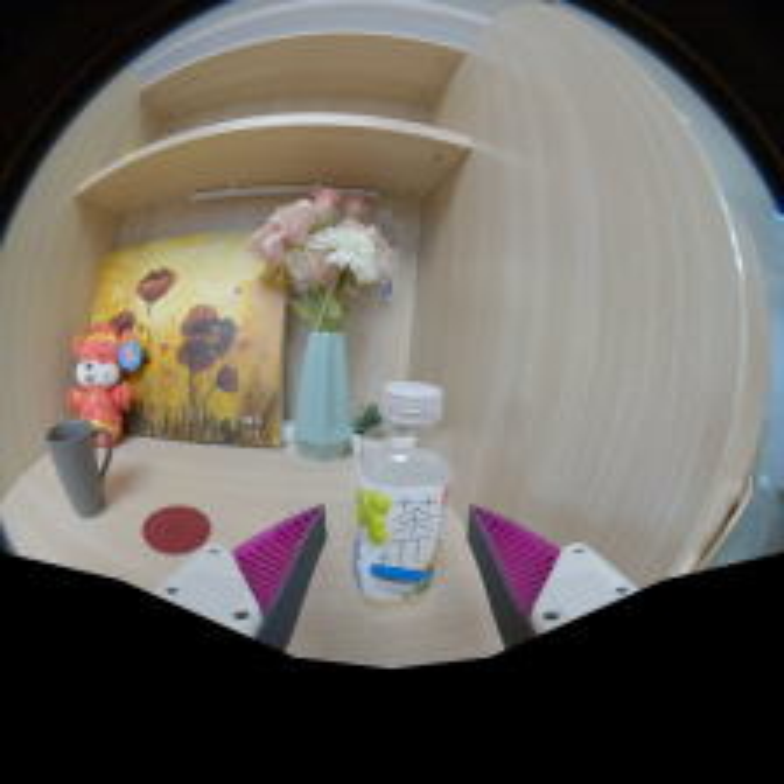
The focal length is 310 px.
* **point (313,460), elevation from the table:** 0.0 cm
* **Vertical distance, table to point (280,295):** 26.5 cm
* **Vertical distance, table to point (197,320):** 22.1 cm
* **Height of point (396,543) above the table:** 7.9 cm
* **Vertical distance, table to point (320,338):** 19.5 cm
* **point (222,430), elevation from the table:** 3.2 cm
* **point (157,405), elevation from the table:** 6.6 cm
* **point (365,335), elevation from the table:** 20.1 cm
